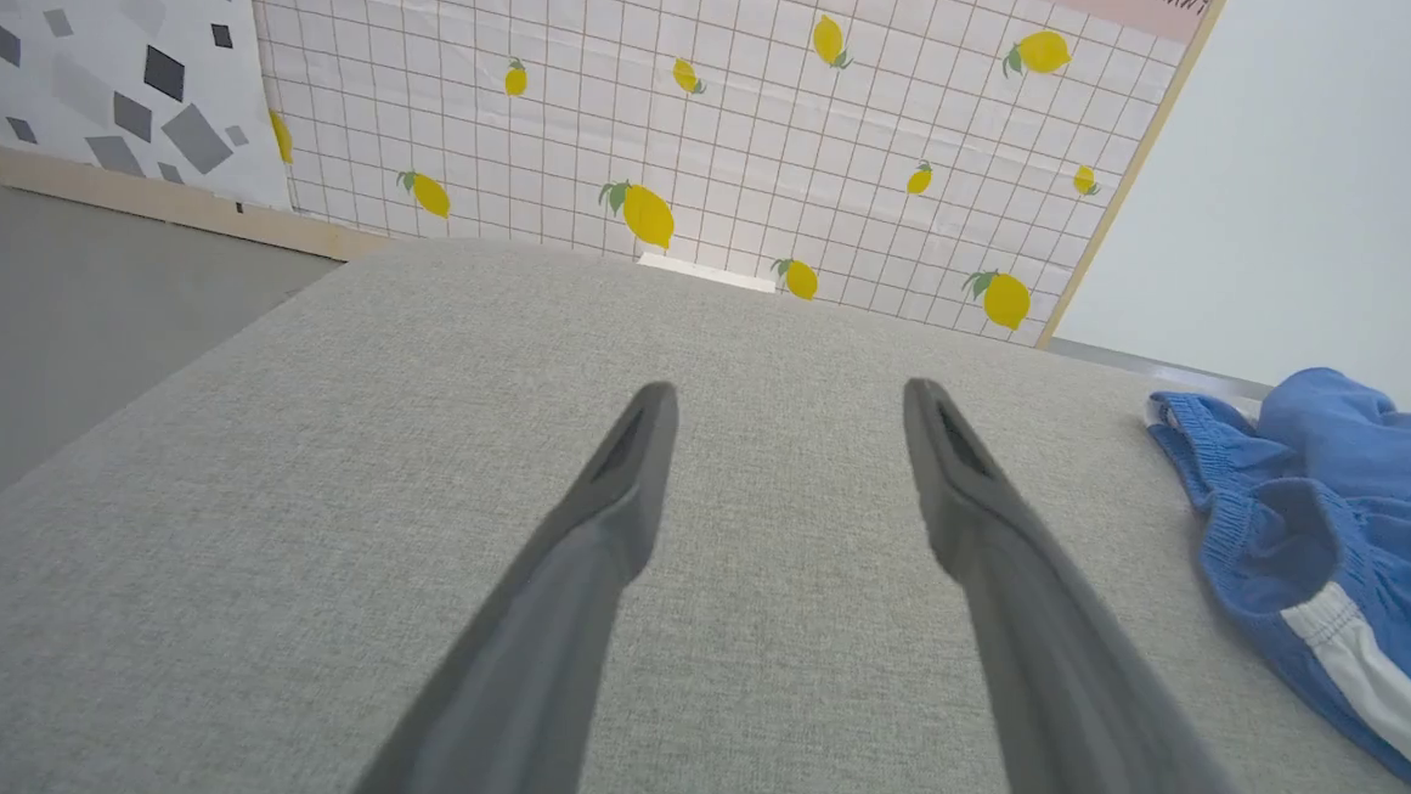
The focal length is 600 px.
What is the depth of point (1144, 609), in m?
0.247
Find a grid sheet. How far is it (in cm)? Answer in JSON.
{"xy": [506, 77], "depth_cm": 82.0}
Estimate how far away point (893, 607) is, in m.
0.225
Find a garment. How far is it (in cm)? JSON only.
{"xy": [1376, 578], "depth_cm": 22.5}
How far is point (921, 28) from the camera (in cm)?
76.7
